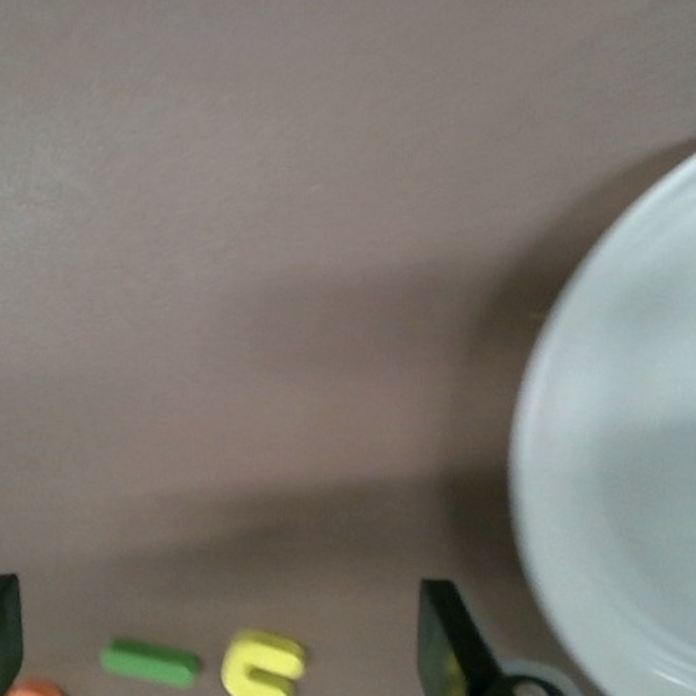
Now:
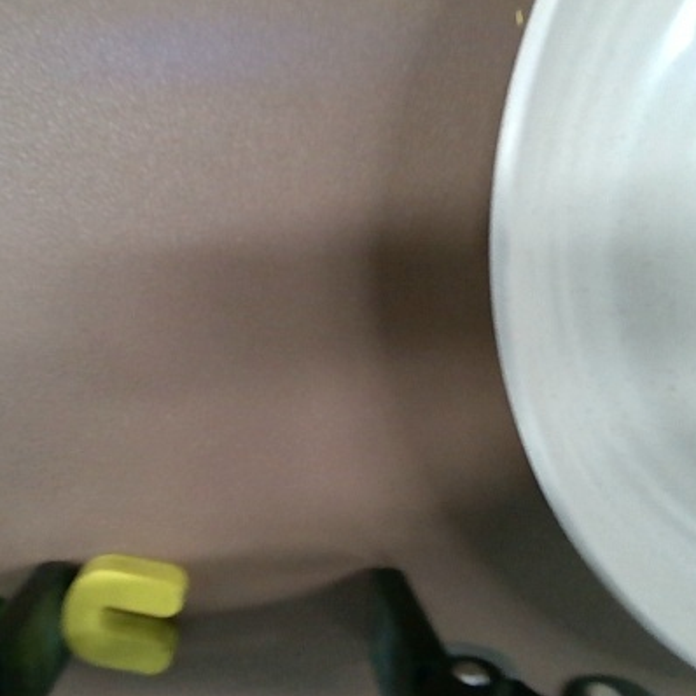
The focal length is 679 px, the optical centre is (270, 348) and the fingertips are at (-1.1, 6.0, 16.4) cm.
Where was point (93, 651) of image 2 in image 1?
[246, 693]
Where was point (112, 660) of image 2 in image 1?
out of view
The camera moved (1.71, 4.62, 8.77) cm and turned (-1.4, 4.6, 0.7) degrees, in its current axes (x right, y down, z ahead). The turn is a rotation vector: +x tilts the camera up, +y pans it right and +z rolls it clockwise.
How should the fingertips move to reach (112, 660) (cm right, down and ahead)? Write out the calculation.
Same point in image 1: out of view, so can't triangulate
Depth ≈ 14.4 cm
Right of the camera = (x - centre x) · depth / focal length = (112 - 270) · 14.4 / 679 = -3.4 cm
Down from the camera = (y - centre y) · depth / focal length = (660 - 348) · 14.4 / 679 = 6.6 cm
Offset = (right, down, depth) - fingertips = (-3.4, 6.6, 14.4) - (-1.1, 6.0, 16.4) = (-2.3, 0.6, -2.0) cm
Between the fingers? maybe
